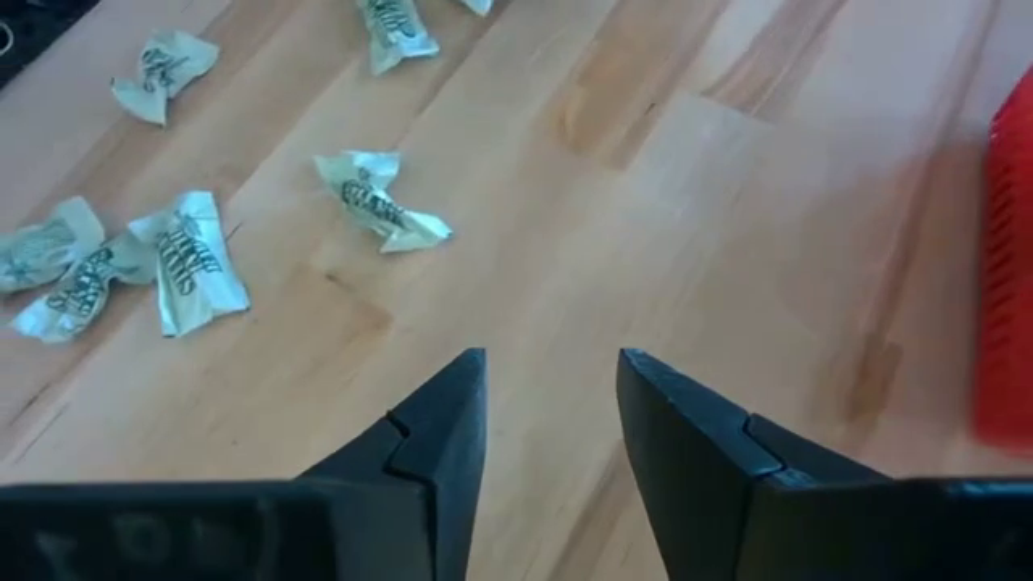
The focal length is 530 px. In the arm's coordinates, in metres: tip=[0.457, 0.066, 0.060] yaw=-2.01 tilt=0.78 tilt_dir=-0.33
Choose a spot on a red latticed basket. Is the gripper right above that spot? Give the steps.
Red latticed basket: at (1006, 276)
Going straight down, the gripper lands at: (567, 429)
Offset right in the picture ~ 0.137 m
Offset up in the picture ~ 0.041 m
Picture right, in the arm's axes = (cos(yaw), sin(yaw)) = (cos(-2.01), sin(-2.01)) = (-0.425, -0.905)
Picture up, in the arm's axes = (-sin(yaw), cos(yaw)) = (0.905, -0.425)
Move = offset right * picture right + offset up * picture up = 0.137 * (-0.425, -0.905) + 0.041 * (0.905, -0.425) = (-0.021, -0.141) m
Goal = tip + move = (0.457, 0.066) + (-0.021, -0.141) = (0.436, -0.075) m
Length of the move = sqrt((-0.021)**2 + (-0.141)**2) = 0.143 m
Lined up (within 0.02 m)? 0.143 >= 0.02, so no
